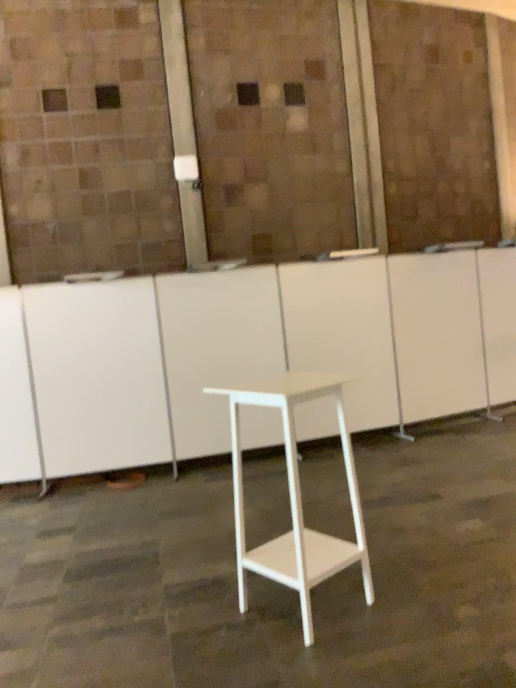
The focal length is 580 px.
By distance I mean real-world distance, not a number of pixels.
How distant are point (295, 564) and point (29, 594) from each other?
1.70m

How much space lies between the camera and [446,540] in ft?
11.8

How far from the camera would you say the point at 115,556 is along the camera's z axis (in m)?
3.86

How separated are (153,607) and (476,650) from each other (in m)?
1.64

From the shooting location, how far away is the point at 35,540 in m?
4.31

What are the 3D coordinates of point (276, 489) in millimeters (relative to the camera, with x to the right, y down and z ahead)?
(169, 1287, 4871)

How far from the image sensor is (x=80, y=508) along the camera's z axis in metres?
4.93

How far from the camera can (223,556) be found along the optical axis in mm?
3711

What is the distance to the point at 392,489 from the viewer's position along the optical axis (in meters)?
4.59

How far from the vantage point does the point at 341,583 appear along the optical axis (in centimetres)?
319

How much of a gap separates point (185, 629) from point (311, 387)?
136cm

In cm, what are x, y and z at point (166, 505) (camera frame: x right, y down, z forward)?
(-75, 140, 478)

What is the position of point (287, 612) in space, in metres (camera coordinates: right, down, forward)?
(0.16, 1.42, 2.96)

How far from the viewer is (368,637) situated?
2.68 m

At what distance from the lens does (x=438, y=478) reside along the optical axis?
4.75m
